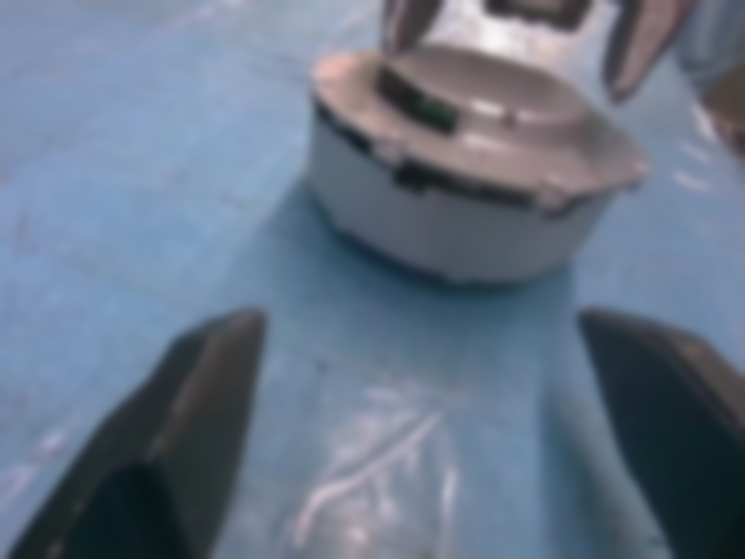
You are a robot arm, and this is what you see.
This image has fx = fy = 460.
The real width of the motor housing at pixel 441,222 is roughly 0.079m.
